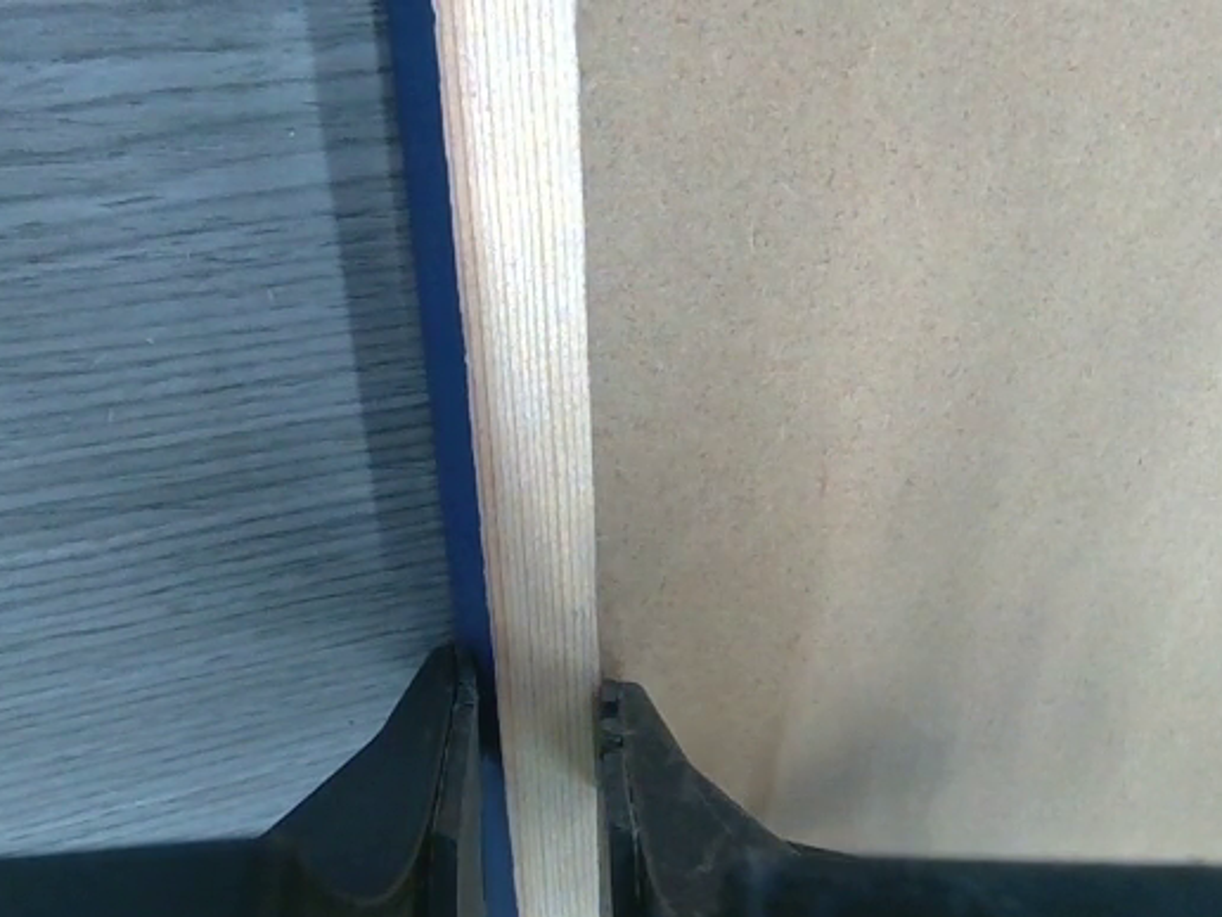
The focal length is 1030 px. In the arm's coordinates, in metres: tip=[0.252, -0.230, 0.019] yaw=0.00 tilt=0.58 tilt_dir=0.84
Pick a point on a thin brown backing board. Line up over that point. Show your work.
Thin brown backing board: pixel (1085, 283)
Where the gripper would land: (551, 696)
Gap right in the picture ~ 0.093 m
Gap up in the picture ~ 0.053 m
Picture right, in the arm's axes = (cos(yaw), sin(yaw)) = (cos(0.00), sin(0.00)) = (1.000, 0.000)
Picture up, in the arm's axes = (-sin(yaw), cos(yaw)) = (0.000, 1.000)
Move = gap right * picture right + gap up * picture up = 0.093 * (1.000, 0.000) + 0.053 * (0.000, 1.000) = (0.093, 0.053) m
Goal = tip + move = (0.252, -0.230) + (0.093, 0.053) = (0.345, -0.177) m
Length of the move = sqrt(0.093**2 + 0.053**2) = 0.107 m
Lined up before the move (within 0.02 m)? 0.107 >= 0.02, so no
